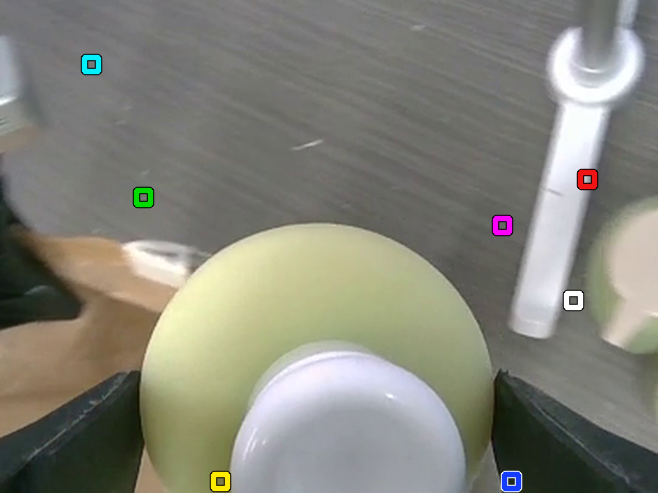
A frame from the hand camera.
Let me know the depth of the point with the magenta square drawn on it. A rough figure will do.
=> 0.49 m
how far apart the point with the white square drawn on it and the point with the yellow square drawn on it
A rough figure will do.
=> 0.39 m
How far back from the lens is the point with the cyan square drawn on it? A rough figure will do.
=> 0.64 m
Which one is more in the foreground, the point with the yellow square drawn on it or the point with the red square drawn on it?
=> The point with the yellow square drawn on it
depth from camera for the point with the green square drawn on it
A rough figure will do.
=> 0.61 m
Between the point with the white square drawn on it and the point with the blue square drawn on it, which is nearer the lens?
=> The point with the blue square drawn on it
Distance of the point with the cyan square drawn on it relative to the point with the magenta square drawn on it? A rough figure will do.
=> 0.41 m
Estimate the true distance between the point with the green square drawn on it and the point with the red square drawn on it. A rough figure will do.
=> 0.37 m
